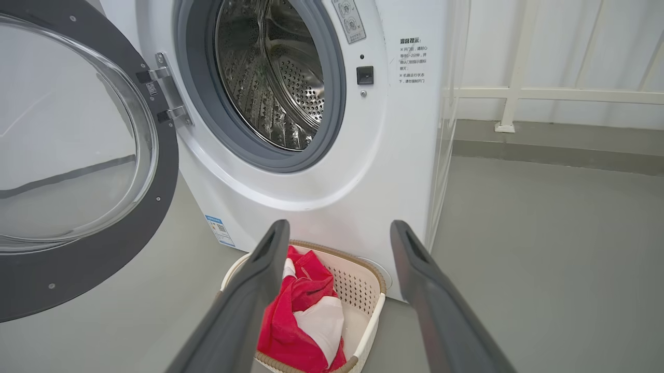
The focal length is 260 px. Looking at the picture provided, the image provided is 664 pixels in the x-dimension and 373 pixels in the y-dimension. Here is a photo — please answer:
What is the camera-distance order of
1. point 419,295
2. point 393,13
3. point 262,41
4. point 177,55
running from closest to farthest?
point 419,295 < point 393,13 < point 177,55 < point 262,41

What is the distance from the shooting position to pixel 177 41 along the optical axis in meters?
0.45

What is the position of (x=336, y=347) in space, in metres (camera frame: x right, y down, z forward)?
(0.007, 0.254, 0.462)

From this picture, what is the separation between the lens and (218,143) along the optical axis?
55.8 centimetres

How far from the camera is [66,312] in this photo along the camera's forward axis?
0.69 m

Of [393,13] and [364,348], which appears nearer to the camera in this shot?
[393,13]

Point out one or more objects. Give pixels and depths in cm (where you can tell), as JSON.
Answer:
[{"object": "white railing", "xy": [518, 93], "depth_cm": 102.3}, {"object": "basket", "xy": [371, 306]}]

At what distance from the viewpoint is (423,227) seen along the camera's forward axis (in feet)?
1.37

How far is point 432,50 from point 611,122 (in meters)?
1.35

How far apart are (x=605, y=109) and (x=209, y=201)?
5.187ft

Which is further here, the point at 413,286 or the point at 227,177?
the point at 227,177

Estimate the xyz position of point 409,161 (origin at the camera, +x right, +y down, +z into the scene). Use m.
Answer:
(0.109, -0.065, 0.362)

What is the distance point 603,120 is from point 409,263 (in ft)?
5.10

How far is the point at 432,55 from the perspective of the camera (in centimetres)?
28.0

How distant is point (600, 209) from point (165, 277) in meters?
1.34

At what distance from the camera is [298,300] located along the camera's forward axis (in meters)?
0.47

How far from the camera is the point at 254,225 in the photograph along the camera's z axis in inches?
25.33

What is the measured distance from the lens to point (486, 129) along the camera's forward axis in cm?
115.0
